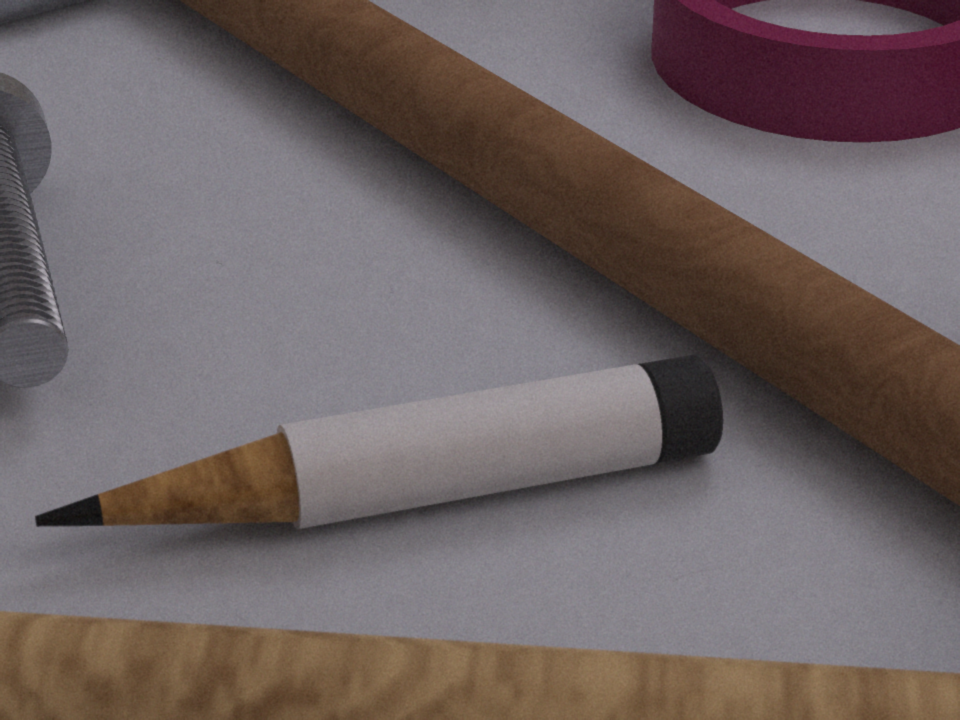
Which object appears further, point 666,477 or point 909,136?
point 909,136

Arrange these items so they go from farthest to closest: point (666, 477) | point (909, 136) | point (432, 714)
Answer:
point (909, 136)
point (666, 477)
point (432, 714)

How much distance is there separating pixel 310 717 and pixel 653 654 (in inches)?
2.08

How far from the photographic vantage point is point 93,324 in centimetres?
45.7

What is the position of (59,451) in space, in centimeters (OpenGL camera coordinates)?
(-8.0, -1.7, -42.0)

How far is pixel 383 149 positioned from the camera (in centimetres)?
52.3

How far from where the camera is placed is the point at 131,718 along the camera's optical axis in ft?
1.080

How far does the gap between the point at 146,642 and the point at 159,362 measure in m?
0.119

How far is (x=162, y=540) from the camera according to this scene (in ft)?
1.302

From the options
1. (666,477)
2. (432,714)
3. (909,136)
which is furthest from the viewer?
(909,136)

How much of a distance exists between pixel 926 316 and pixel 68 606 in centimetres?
19.0

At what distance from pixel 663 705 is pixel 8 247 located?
181 mm

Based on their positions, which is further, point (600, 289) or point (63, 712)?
point (600, 289)

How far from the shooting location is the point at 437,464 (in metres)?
0.395

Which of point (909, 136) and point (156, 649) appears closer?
point (156, 649)

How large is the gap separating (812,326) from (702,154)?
0.113m

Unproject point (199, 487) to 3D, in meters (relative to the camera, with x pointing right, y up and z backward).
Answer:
(-0.049, -0.022, -0.388)

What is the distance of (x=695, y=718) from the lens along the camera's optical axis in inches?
12.76

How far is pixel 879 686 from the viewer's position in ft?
1.074

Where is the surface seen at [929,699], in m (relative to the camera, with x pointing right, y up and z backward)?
(0.066, -0.050, -0.325)

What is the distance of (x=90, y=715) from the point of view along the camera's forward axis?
330mm

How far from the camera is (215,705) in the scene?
1.078 feet
